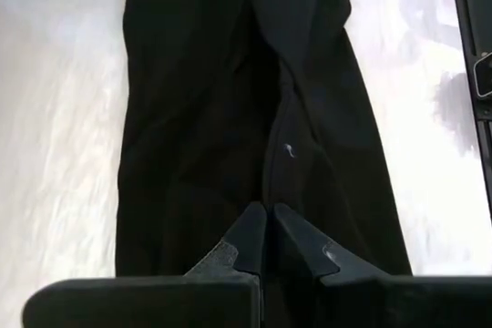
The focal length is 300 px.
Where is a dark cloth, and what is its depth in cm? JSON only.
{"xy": [251, 130], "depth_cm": 27.5}
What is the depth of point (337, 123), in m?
0.287
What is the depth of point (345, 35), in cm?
32.8
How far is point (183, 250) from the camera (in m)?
0.238
